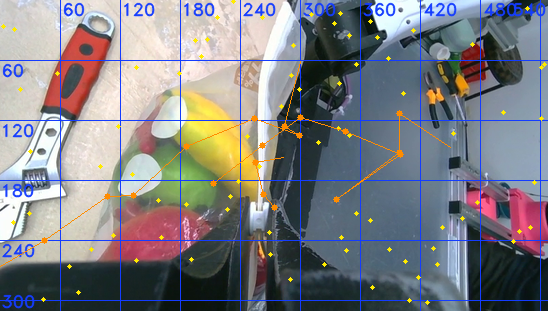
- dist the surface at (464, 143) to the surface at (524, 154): 171.2 cm.
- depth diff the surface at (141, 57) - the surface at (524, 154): -162.9 cm.
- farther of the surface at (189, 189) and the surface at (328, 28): The surface at (328, 28).
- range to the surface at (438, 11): 37.9 cm.
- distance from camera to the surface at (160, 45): 37.8 cm.
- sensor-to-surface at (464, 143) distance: 78.1 cm.
